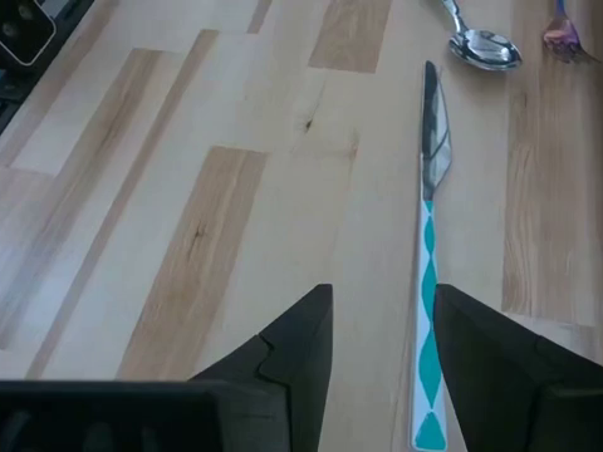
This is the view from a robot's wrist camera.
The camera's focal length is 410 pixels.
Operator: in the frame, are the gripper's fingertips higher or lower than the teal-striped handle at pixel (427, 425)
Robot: Higher.
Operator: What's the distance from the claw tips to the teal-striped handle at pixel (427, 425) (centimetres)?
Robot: 9.4 cm.
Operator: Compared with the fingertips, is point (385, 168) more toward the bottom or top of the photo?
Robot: Top.
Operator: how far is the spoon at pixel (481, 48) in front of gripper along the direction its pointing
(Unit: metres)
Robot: 0.185 m.
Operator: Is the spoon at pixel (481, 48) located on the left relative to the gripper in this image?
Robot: No.
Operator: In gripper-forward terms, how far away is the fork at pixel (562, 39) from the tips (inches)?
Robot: 8.1 in.
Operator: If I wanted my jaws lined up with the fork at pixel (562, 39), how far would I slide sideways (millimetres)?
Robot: 137 mm to the right.
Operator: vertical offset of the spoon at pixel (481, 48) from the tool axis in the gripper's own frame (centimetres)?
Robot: 7.3 cm up.
